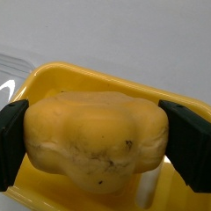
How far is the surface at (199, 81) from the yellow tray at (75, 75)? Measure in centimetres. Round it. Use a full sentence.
The yellow tray at (75, 75) lies at a distance from the surface at (199, 81) of about 11 cm.
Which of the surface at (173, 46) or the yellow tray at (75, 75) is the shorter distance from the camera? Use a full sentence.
Out of the surface at (173, 46) and the yellow tray at (75, 75), closest to the camera is the yellow tray at (75, 75).
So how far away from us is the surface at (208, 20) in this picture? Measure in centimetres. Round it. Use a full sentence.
The surface at (208, 20) appears at a camera distance of 22 cm.
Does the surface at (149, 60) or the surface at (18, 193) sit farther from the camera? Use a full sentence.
Of the surface at (149, 60) and the surface at (18, 193), the one with the larger depth is the surface at (149, 60).
